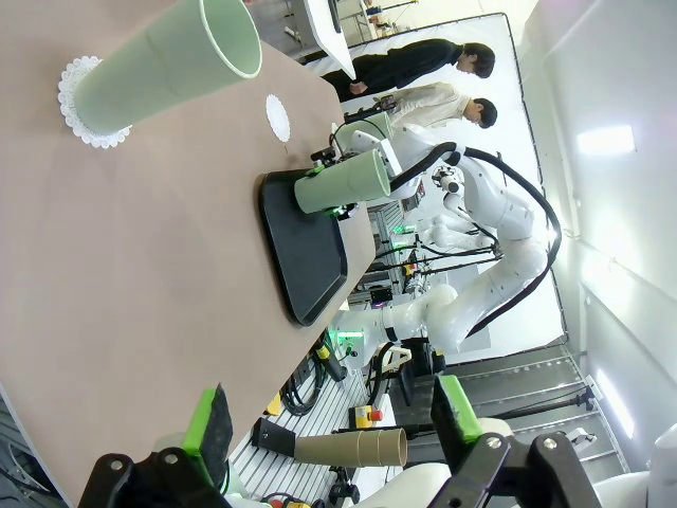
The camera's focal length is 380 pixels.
### What is the depth value of the spot at pixel <659, 286>? In m, please. A rough figure will do.
2.1

### Can you tell if the spot at pixel <350, 369> is more than 2.1m away from the camera?
no

### Check the photo: how much farther is the spot at pixel <562, 376> than the spot at pixel <367, 427>? In m, please. A rough figure will do.
2.8

### Is the spot at pixel <542, 142> further away from the camera than the spot at pixel <116, 374>?
yes

### How far is the spot at pixel <496, 138> from me, looking through this camera? In m, please. A rough figure will do.
3.7

### what is distance between the spot at pixel <562, 376> and the spot at pixel <350, 369>
In m, please. A rough figure will do.
4.0

